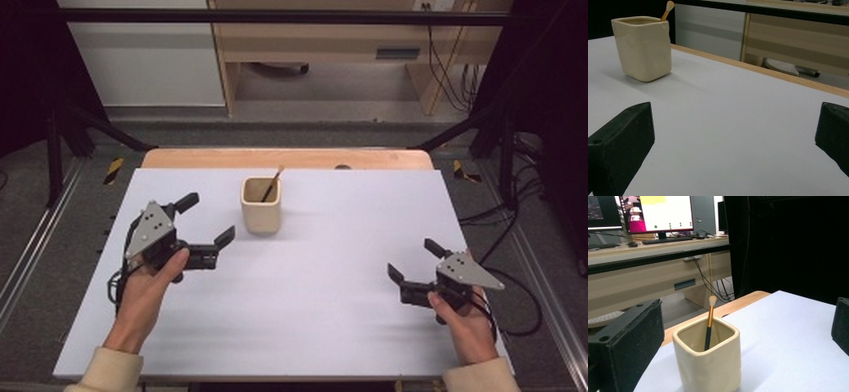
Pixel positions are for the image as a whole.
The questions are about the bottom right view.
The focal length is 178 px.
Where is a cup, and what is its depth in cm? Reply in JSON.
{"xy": [708, 362], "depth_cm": 22.3}
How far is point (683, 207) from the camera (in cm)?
167.5
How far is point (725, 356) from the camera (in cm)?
24.0
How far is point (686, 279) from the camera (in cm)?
157.3
